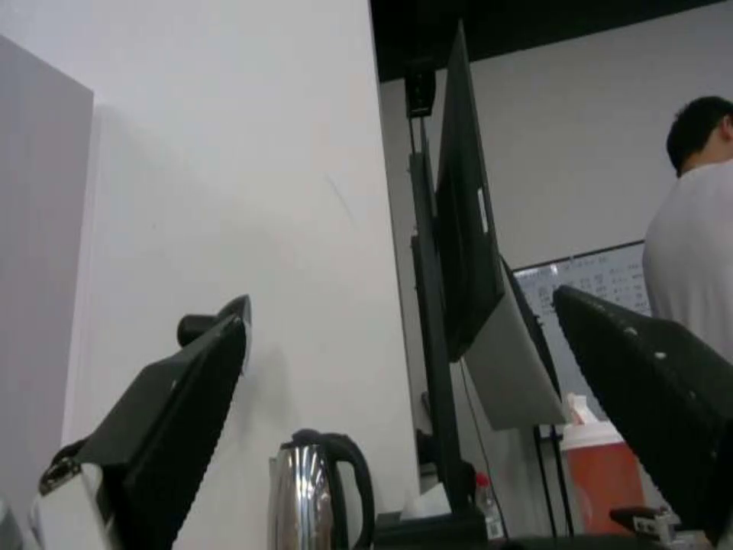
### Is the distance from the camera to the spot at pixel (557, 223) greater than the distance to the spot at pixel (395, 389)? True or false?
true

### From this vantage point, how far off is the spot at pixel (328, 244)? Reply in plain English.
From the viewpoint of this photo, the spot at pixel (328, 244) is 0.947 m away.

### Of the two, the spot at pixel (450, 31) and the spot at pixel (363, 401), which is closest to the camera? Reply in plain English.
Between the spot at pixel (363, 401) and the spot at pixel (450, 31), the nearer to the camera turns out to be the spot at pixel (363, 401).

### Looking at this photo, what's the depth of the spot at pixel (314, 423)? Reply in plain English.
Measured from the camera, the spot at pixel (314, 423) is 0.862 m away.

